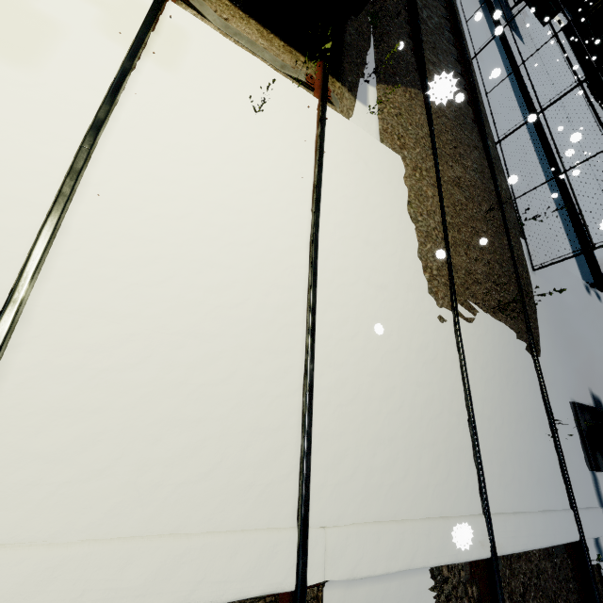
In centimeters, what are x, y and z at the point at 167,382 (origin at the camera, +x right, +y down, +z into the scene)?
(-96, 57, 215)

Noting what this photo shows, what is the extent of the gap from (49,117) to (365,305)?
3.23 m

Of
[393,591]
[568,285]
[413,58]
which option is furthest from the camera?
[568,285]

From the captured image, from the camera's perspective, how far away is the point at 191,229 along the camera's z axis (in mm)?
2631

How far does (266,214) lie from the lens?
3.11 m

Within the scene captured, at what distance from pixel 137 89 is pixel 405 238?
3513 millimetres

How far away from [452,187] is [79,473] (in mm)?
6333

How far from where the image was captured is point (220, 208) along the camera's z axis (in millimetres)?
2846

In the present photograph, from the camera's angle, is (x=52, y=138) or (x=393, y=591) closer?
(x=52, y=138)

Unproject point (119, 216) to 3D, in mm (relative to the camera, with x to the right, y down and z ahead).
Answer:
(-1416, -662, 2342)

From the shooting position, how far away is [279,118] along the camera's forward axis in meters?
3.70

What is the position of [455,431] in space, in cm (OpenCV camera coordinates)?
(180, 153, 353)

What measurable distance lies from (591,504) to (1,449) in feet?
23.2

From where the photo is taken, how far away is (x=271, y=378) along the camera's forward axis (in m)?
2.56

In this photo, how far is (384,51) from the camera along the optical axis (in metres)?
6.22

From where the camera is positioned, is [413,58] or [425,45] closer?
[413,58]

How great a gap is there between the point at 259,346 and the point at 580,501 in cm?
548

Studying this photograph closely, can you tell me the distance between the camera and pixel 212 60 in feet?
11.2

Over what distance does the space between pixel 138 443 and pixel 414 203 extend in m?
4.61

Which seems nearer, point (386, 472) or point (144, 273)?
point (144, 273)

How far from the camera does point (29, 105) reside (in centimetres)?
227

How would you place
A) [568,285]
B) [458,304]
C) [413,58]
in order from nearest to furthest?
[458,304] → [413,58] → [568,285]

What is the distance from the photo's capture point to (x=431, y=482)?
3.09 meters
